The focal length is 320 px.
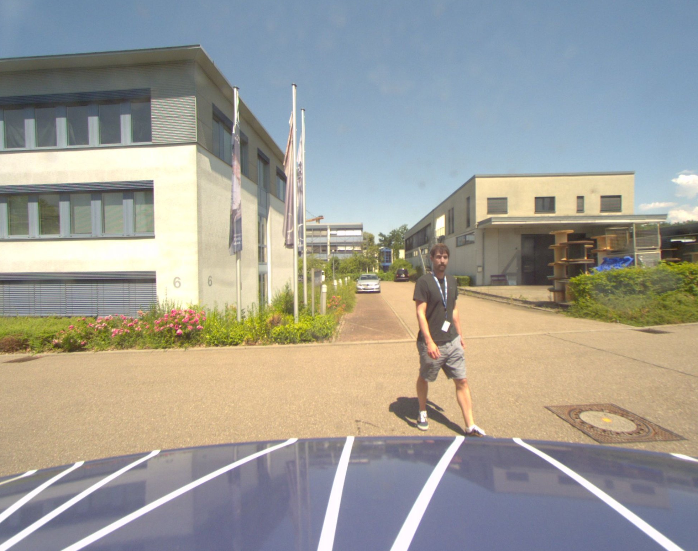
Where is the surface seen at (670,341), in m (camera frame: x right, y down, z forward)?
(6.79, 1.40, 6.82)

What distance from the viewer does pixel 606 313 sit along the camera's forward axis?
8965mm

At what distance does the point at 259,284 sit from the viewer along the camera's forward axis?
669 inches

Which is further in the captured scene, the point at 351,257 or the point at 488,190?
the point at 351,257

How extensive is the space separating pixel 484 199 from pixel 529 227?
4.16m

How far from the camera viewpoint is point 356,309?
14189 mm

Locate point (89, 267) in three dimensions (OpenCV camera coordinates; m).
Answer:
(-9.34, -0.28, 11.71)

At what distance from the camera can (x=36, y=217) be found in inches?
474

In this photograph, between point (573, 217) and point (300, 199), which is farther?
point (573, 217)

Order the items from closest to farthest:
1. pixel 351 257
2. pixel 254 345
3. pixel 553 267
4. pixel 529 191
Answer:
1. pixel 254 345
2. pixel 553 267
3. pixel 529 191
4. pixel 351 257

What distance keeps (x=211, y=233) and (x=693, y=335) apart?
14.2 metres

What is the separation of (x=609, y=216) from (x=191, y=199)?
26869 mm

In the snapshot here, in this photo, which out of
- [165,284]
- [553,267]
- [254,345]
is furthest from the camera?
[553,267]

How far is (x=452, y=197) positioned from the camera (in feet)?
110

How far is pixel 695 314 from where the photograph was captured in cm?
828

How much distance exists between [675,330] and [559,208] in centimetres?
2146

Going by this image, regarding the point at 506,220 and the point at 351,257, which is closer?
the point at 506,220

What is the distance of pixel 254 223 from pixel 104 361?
33.4ft

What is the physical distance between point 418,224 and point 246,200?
43058mm

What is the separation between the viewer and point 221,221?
13.1 meters

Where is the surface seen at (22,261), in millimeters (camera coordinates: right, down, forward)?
(-11968, -527, 11944)

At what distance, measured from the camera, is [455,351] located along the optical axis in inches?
126

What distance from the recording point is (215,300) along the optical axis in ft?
41.1
